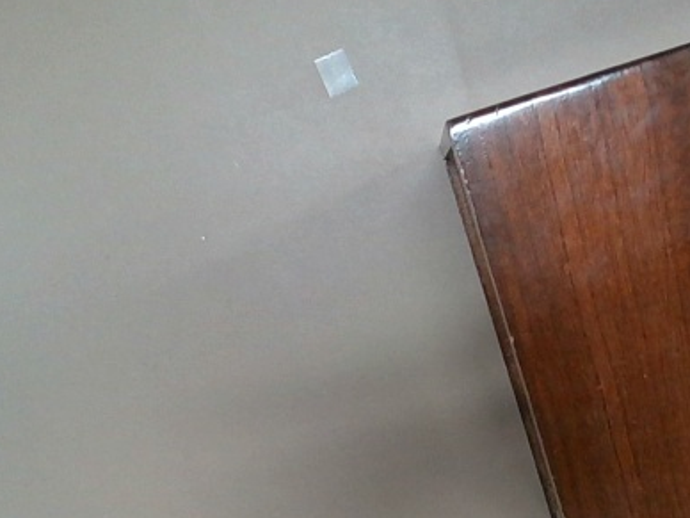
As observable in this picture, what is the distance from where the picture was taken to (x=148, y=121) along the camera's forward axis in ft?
1.851

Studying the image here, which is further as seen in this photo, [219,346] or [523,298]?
[219,346]

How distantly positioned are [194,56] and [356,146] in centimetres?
13.9

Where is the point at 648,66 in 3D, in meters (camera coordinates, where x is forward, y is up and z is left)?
(0.323, 0.091, -0.144)

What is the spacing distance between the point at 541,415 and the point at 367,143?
278 mm

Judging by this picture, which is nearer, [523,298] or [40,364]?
[523,298]

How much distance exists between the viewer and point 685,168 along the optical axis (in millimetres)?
324

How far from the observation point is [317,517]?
1.909 feet

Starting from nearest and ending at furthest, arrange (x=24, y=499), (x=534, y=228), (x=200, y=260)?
(x=534, y=228) < (x=200, y=260) < (x=24, y=499)

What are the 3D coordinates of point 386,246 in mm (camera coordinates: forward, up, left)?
(553, 9, -34)

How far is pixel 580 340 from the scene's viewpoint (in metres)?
0.337

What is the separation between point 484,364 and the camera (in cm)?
55.3

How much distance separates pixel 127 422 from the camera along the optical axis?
1.940ft

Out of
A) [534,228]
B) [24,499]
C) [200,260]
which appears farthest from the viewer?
[24,499]

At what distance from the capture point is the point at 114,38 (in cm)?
56.1

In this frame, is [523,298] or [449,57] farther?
[449,57]

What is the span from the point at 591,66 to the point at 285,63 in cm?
23.3

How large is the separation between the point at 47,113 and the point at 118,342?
0.186 metres

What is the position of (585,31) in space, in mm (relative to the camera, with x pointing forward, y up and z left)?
(521, 172, -183)

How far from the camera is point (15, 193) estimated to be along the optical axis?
22.89 inches

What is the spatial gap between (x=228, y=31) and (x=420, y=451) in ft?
1.195

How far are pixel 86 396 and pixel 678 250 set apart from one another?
47.9 centimetres

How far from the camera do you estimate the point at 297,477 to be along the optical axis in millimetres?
580
